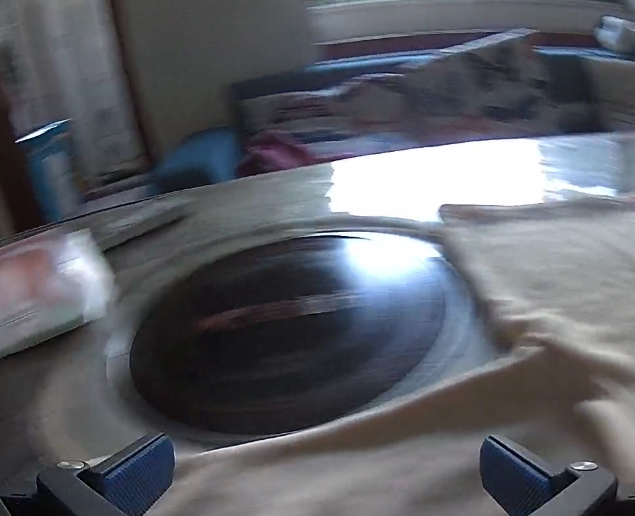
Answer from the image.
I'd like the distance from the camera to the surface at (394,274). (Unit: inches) Approximately 13.3 in
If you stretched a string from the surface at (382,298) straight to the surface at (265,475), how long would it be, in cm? Approximately 15.1 cm
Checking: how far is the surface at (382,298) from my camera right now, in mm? Approximately 312 mm
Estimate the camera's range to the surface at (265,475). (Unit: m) Approximately 0.193 m
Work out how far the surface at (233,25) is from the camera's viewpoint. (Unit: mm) Approximately 1843 mm
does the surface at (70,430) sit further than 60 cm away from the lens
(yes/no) No
